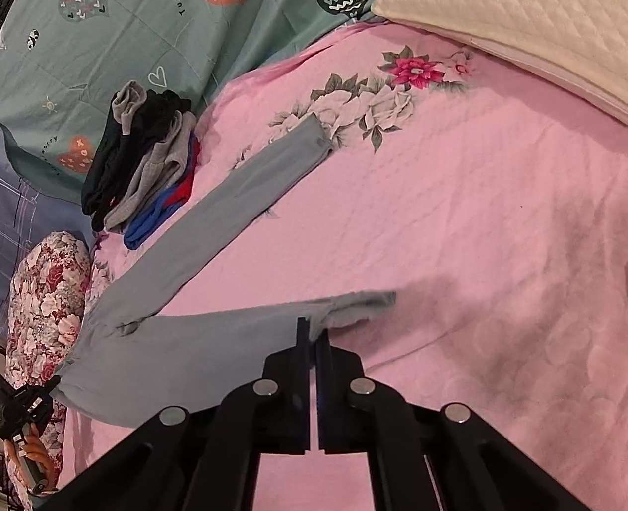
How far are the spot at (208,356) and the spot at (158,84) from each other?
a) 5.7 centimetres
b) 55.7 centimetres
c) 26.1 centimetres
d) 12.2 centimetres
b

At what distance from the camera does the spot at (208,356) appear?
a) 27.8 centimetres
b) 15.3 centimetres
a

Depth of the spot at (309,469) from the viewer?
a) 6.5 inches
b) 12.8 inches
a

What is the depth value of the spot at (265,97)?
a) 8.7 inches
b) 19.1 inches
b

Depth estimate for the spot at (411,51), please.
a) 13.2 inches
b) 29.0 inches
a

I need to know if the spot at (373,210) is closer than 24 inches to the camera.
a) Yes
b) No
a

